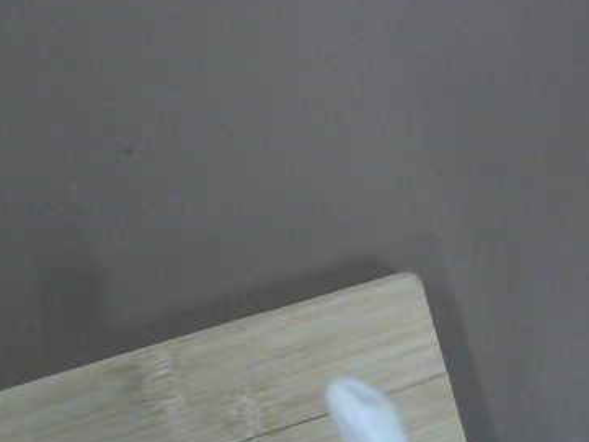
Along the viewing direction, how far away is the spot at pixel (547, 379)? A rough figure will do.
252 mm.
Need depth of the spot at pixel (82, 330) from the camera. A rough figure will do.
236 mm.
Depth to the spot at pixel (392, 346), please. A rough figure will do.
231 mm.
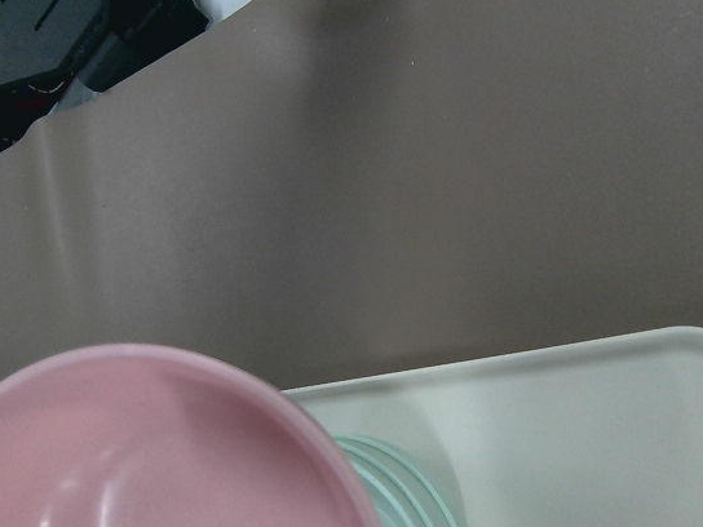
Along the viewing direction, how far away is the spot at pixel (354, 439)? A rough figure will do.
306 mm.
Need depth of the spot at pixel (657, 266) from the camera. A rough figure will do.
295 mm.
Depth to the spot at pixel (310, 160), please. A rough figure will do.
403 mm.
